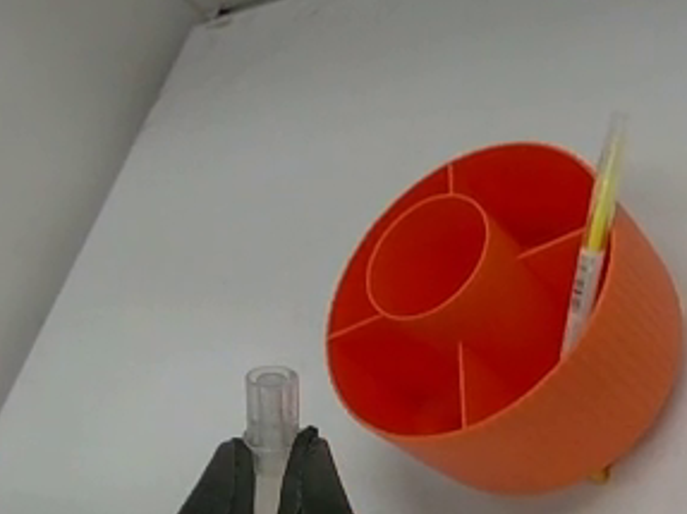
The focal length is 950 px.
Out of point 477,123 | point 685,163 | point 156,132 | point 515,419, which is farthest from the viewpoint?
point 156,132

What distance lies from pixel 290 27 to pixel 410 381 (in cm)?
47.5

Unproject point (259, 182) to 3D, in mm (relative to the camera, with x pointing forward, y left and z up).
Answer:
(752, 66, 57)

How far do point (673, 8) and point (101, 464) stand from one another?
0.490m

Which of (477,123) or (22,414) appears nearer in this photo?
(477,123)

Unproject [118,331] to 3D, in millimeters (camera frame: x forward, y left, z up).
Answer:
(772, 186, -62)

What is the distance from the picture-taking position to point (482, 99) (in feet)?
2.061

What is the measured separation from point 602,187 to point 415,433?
6.01 inches

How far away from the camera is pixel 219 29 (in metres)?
0.946

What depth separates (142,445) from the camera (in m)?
0.668

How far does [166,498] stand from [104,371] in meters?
0.184

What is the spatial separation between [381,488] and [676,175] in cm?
22.4

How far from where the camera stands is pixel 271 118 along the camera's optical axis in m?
0.789

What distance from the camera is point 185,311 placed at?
721 mm

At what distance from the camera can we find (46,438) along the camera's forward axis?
758 millimetres

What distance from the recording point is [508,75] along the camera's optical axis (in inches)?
24.54

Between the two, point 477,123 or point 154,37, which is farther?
point 154,37

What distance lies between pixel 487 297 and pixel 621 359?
0.059 meters

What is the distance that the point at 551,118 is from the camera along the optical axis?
1.891ft

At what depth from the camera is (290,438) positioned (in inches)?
5.38

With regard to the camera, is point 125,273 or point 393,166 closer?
point 393,166

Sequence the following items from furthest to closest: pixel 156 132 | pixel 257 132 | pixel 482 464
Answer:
pixel 156 132 > pixel 257 132 > pixel 482 464

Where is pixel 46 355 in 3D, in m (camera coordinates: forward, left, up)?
(0.831, 0.265, -0.088)
